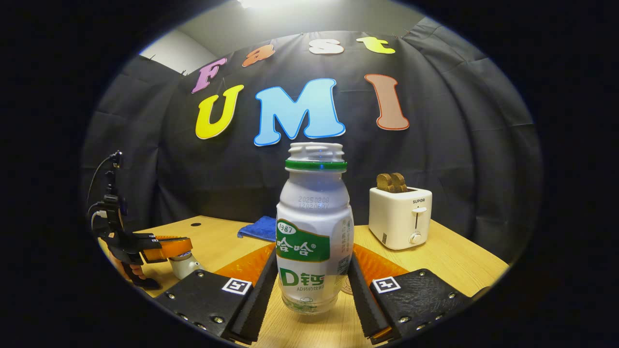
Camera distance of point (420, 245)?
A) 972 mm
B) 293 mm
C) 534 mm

B

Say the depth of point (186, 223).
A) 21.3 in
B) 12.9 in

A

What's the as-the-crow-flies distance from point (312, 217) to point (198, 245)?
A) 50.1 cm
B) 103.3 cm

A

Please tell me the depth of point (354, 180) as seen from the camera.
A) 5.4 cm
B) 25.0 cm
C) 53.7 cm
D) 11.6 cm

C

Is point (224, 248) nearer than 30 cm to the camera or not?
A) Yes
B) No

B

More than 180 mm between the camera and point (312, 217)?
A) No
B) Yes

A

